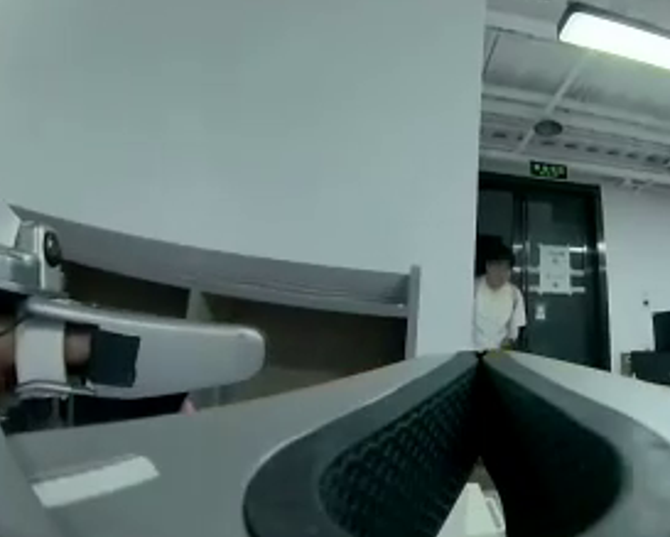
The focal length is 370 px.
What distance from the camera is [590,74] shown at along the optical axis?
69.69 inches

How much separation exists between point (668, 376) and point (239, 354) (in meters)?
3.059

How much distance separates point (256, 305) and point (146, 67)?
1.687 feet

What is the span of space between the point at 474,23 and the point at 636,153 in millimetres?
3170

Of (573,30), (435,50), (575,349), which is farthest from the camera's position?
(575,349)

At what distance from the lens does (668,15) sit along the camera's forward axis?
3.601 feet

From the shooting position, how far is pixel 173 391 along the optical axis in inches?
6.05

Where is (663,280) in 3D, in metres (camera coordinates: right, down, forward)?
(3.062, 0.302, 2.678)

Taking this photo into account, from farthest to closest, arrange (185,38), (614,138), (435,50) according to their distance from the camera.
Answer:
(614,138) > (185,38) > (435,50)

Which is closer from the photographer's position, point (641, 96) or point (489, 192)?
point (641, 96)

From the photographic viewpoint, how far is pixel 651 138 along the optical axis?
77.98 inches

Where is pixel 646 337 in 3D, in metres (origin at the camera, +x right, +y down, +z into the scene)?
(2.748, 0.818, 2.675)

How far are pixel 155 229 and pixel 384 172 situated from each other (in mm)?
378

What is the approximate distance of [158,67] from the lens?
26.81 inches

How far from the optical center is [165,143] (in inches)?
25.55

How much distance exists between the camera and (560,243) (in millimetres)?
3070

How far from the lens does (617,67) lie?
1.617 meters

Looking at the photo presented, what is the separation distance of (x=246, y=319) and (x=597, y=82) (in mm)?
2529

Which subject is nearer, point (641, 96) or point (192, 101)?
point (192, 101)

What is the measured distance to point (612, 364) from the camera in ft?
8.936

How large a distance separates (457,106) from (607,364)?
10.708ft

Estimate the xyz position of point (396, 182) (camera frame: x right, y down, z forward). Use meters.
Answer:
(0.093, -0.135, 0.581)

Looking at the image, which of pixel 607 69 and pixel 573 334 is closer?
pixel 607 69
